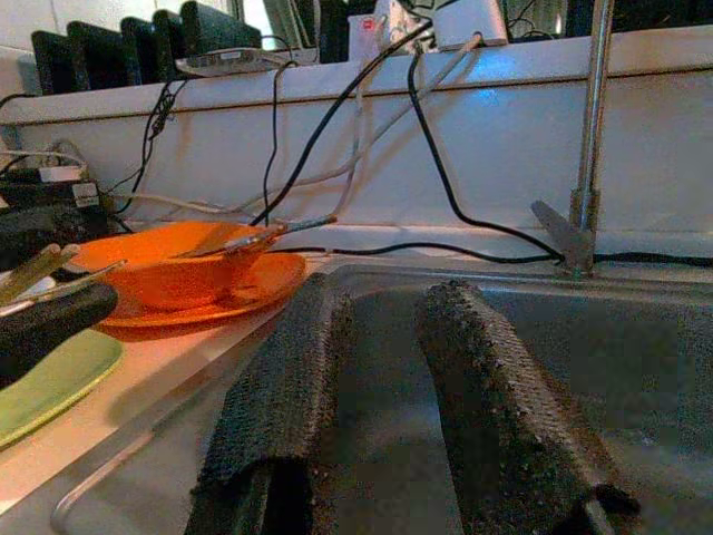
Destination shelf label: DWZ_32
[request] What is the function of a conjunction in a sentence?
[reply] A conjunction joins words, phrases or clauses together.
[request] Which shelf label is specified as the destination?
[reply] DWZ_32
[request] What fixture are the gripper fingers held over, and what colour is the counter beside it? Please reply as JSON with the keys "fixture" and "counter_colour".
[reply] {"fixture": "sink", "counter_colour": "white"}
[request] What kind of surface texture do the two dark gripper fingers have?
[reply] Rough and bumpy
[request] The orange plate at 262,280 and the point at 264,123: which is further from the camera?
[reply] point at 264,123
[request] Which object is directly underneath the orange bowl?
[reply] An orange plate
